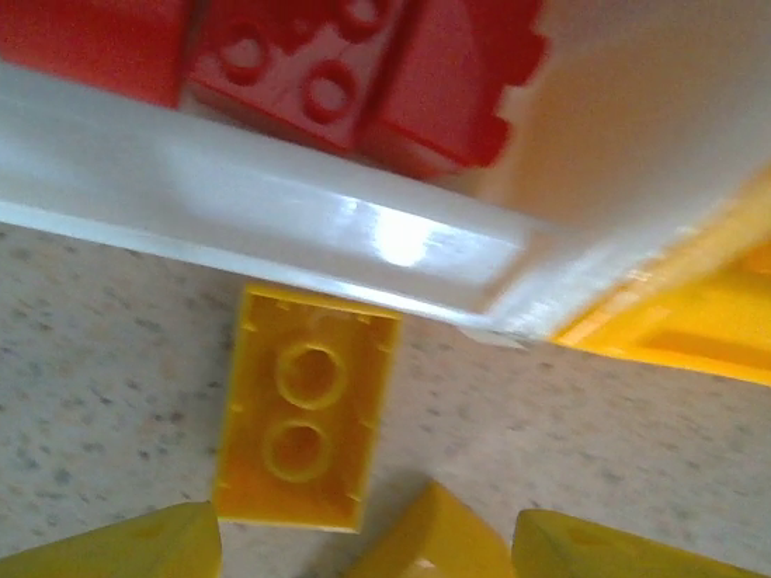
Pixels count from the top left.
Operator: On the image's horizontal axis, does the yellow bin at (709, 316) fall left or right of the flat yellow brick at (306, 425)? Return JSON.
Robot: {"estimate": "right"}
Operator: In this image, would the yellow bin at (709, 316) be right or left of the white bin at (260, 197)? Return JSON.
Robot: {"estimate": "right"}
Operator: When the yellow bin at (709, 316) is moved to the flat yellow brick at (306, 425), is the motion up or down in the image? Return JSON.
Robot: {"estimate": "down"}
Operator: Along the gripper's pointing axis, does a displacement of 1 centimetre leave the fingertips short of the plane level with the flat yellow brick at (306, 425)? Return JSON.
Robot: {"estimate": true}
Operator: Image-space vertical direction of the yellow bin at (709, 316) relative to the white bin at (260, 197): up or down? Return JSON.
Robot: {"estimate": "down"}
Operator: fingertips short of the yellow bin at (709, 316) after moving the gripper 5.2 centimetres forward? Return JSON.
Robot: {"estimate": false}
